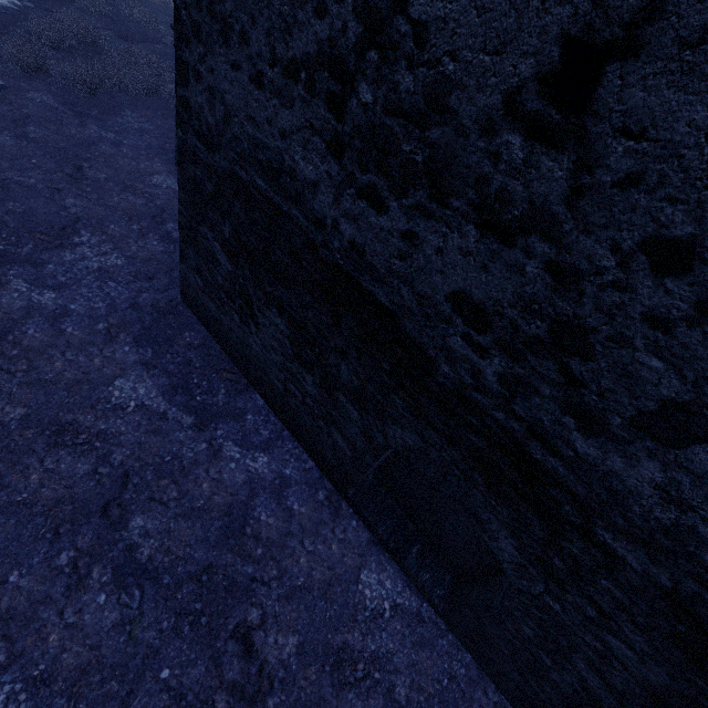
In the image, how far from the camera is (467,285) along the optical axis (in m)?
1.91

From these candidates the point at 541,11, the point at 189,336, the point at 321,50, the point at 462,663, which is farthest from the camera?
the point at 189,336

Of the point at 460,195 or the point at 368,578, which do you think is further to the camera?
the point at 368,578

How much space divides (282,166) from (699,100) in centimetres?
223

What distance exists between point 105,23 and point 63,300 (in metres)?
12.3

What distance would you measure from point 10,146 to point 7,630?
23.3 feet

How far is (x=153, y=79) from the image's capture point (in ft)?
28.7

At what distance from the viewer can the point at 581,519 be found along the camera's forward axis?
199 centimetres

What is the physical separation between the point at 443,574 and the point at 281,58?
4574mm

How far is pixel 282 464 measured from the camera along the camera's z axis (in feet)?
13.0

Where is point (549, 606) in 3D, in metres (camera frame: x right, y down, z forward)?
(1.33, 1.73, 2.42)

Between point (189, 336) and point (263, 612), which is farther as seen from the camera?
point (189, 336)

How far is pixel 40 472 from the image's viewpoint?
318 cm

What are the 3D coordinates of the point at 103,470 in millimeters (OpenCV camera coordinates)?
(-2371, 1104, 3350)

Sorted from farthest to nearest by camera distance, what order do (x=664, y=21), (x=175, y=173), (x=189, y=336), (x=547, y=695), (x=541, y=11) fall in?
(x=175, y=173)
(x=189, y=336)
(x=547, y=695)
(x=541, y=11)
(x=664, y=21)

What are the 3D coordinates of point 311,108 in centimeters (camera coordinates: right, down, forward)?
(-26, -152, 220)

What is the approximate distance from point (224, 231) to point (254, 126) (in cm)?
113

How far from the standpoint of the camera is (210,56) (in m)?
2.70

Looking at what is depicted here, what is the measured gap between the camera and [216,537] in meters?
3.31

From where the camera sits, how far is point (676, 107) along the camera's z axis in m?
1.16

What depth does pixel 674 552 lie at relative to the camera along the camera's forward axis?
5.61ft

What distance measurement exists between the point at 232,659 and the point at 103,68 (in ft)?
37.8

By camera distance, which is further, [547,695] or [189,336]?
[189,336]
